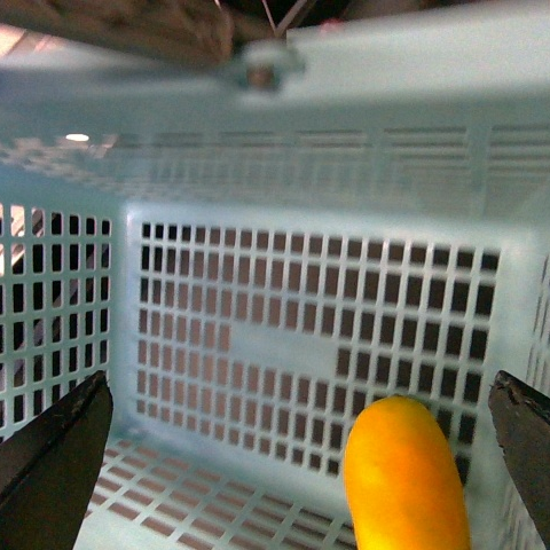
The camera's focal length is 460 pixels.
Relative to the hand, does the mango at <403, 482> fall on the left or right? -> From the hand's current position, the mango at <403, 482> is to the right.
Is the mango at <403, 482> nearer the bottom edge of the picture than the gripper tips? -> Yes.
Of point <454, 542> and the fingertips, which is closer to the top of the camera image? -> The fingertips are closer to the top edge than point <454, 542>.
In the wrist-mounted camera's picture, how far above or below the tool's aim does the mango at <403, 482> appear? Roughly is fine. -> According to the wrist camera, the mango at <403, 482> sits relative to the claw's center line at 140 mm down.
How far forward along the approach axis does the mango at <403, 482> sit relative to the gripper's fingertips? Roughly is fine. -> The remaining forward travel before the fingers are even with the mango at <403, 482> is 77 mm.
